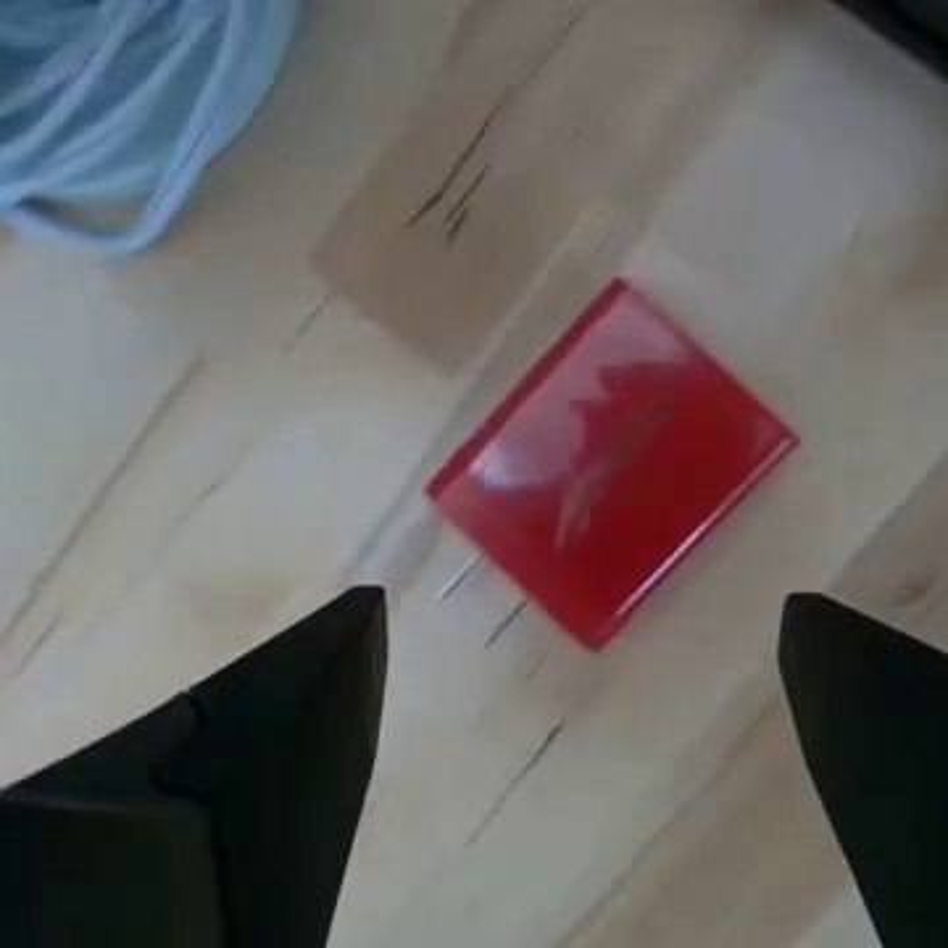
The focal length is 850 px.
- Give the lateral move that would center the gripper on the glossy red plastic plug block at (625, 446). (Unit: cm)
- 1.2 centimeters to the right
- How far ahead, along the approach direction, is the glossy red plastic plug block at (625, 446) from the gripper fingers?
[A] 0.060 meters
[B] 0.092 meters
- A
